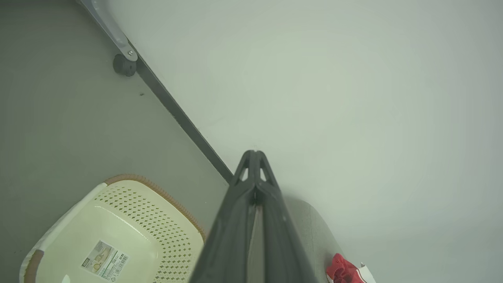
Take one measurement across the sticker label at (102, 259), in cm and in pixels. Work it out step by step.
Actual span ≈ 8.1 cm
Edges: (89, 252), (121, 270)
Span in the image = √((121 - 89)² + (270 - 252)²) = 37 px
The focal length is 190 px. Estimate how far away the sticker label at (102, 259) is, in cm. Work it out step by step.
Depth = focal length × actual span / span in the image = 190 × 8.1 / 37 = 41.6 cm
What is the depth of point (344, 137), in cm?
63.5
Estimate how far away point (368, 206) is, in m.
0.793
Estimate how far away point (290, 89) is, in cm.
57.4
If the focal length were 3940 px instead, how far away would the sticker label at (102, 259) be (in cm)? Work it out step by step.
Depth = focal length × actual span / span in the image = 3940 × 8.1 / 37 = 862.5 cm
